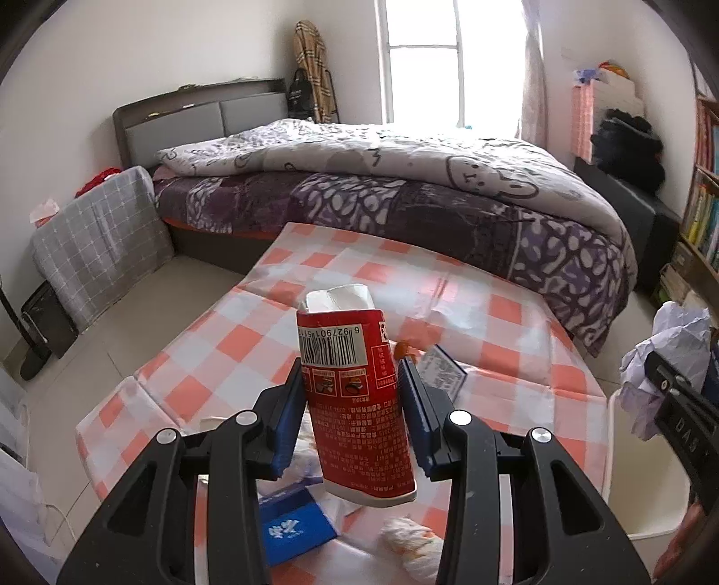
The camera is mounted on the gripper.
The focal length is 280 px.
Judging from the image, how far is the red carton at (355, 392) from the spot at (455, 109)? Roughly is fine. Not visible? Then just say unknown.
My estimate is 2686 mm.
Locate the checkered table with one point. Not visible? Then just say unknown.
(517, 333)
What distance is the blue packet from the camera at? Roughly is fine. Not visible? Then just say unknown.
That's 162 mm.
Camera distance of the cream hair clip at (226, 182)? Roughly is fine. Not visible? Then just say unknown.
unknown
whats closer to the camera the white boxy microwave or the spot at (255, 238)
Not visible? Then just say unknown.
unknown
